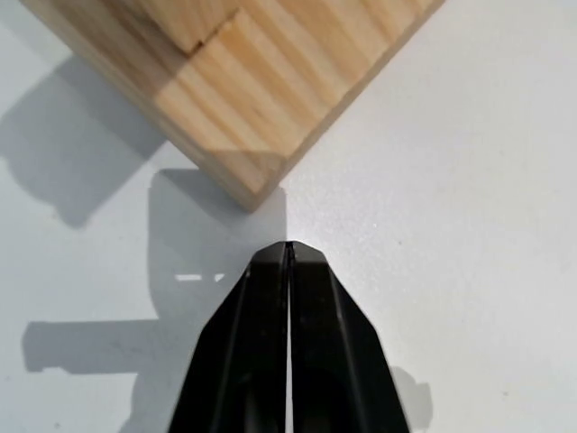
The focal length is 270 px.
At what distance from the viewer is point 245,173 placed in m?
0.069

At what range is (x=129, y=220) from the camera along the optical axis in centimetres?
9.0

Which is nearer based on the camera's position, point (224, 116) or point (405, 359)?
point (224, 116)

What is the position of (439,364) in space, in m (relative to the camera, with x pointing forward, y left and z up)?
(0.098, -0.054, -0.047)

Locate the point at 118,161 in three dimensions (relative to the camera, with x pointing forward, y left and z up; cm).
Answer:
(9.0, 5.5, 2.3)

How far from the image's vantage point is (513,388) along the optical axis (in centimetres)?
10.0

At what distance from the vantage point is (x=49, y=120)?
0.290ft

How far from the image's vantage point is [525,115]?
0.103 metres

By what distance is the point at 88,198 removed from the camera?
8.9 centimetres

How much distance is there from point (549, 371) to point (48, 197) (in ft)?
0.612

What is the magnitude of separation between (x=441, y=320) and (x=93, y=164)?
0.428 ft

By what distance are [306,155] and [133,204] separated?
2.36 inches

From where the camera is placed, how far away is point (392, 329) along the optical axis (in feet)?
0.318

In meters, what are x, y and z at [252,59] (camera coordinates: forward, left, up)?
(0.070, 0.009, 0.044)

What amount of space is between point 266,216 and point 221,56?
0.047 m

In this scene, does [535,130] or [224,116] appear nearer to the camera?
[224,116]

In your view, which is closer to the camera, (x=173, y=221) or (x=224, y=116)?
(x=224, y=116)

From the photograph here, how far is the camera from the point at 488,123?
0.101 metres

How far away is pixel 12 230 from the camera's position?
0.284 feet

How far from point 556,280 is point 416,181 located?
0.216 ft

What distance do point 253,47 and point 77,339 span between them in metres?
0.101
